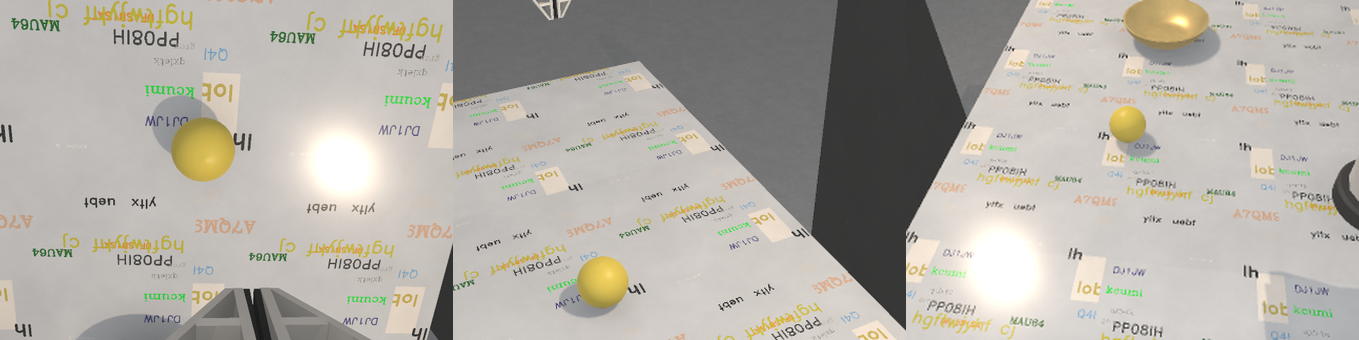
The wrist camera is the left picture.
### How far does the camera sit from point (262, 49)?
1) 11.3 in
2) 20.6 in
1

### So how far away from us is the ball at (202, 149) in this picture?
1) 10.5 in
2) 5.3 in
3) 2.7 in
1

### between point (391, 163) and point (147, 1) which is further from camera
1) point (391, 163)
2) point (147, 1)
1

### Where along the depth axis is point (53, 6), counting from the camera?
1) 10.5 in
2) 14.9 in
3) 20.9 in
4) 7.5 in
1

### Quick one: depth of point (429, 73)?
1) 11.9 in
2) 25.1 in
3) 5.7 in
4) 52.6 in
1

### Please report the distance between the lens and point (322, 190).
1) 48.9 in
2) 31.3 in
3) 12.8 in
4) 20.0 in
3

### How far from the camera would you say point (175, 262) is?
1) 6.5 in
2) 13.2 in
2

